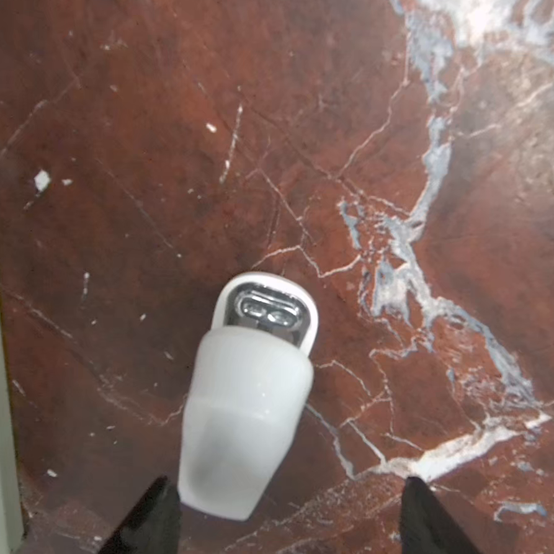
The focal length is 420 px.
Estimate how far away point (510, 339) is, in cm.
11.7
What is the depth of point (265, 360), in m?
0.08
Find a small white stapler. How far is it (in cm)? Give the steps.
Location: (247, 406)
Edges: (191, 380), (302, 412)
Size in pixels = sqrt((302 - 191)^2 + (412 - 380)^2) = 116 px
True size ≈ 2.5 cm
Depth = focal length * true size / size in pixels = 420 * 2.5 / 116 = 9.1 cm
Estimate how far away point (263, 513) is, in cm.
14.6
